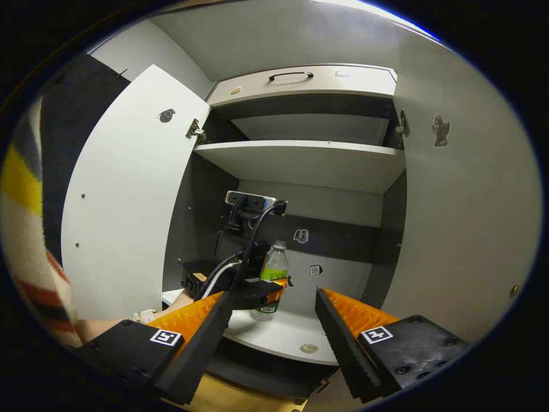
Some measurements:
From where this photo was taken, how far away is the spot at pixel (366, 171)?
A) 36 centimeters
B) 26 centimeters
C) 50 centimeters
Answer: A
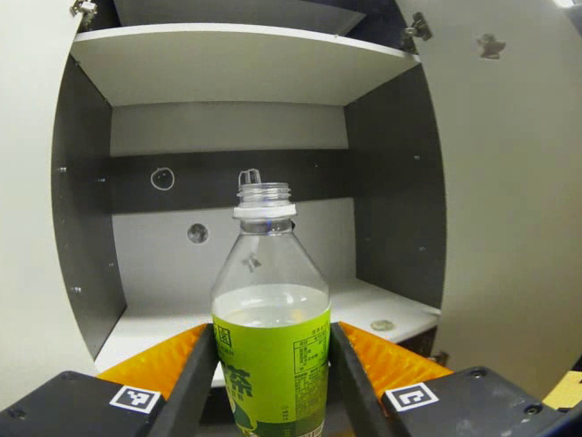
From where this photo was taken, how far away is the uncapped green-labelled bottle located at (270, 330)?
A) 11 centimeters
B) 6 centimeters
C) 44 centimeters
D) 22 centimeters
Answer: A
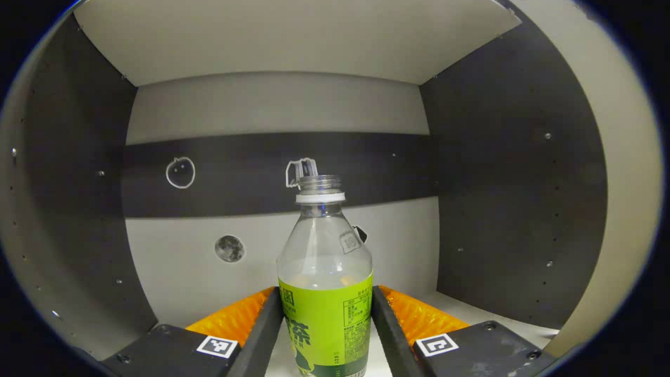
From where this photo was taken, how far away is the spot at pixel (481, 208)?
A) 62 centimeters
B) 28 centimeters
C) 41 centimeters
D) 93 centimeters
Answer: B
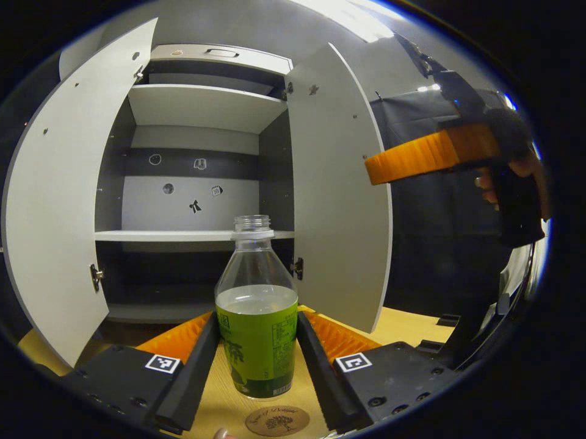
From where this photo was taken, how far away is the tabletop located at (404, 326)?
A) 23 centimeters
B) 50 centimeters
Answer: B
